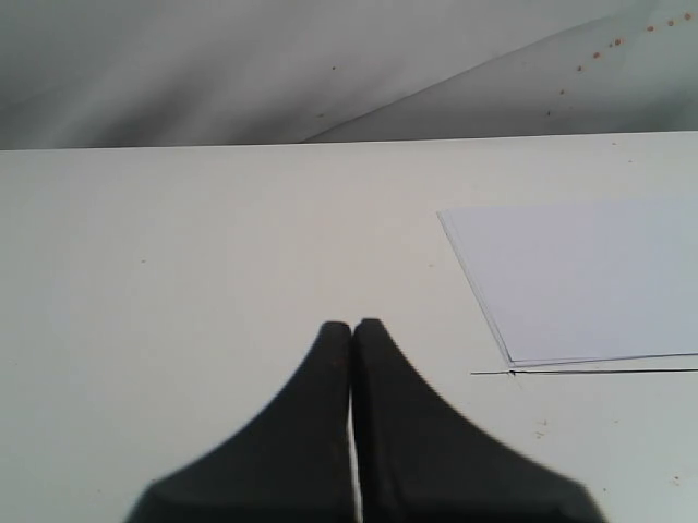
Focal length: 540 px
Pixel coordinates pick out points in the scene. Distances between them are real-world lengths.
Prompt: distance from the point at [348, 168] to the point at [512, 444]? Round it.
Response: 40 cm

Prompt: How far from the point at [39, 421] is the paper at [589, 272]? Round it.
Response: 44 cm

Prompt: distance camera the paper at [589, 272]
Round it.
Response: 47 cm

